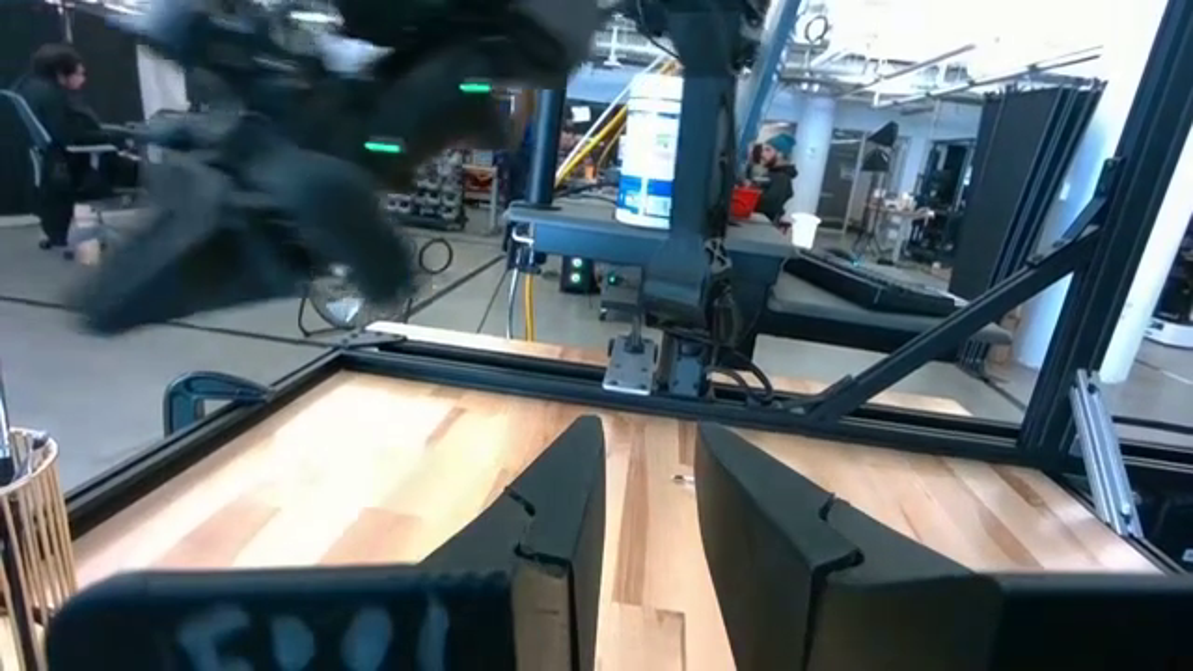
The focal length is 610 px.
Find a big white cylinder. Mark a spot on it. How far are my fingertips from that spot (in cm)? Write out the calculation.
Where the fingertips would meet: at (657, 446), depth ≈ 11.0 cm
Big white cylinder: at (657, 90), depth ≈ 84.5 cm
Ahead = object depth - fingertip depth = 84.5 - 11.0 = 73.5 cm
Right of the fingertips ≈ 6.7 cm
Down from the fingertips ≈ -37.1 cm
Distance = sqrt(ahead^2 + right^2 + down^2) = sqrt(73.5^2 + 6.7^2 + (-37.1)^2) = 82.6 cm
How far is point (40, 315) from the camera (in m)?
2.817
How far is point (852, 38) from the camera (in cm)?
412.3
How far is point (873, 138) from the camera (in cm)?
412.5
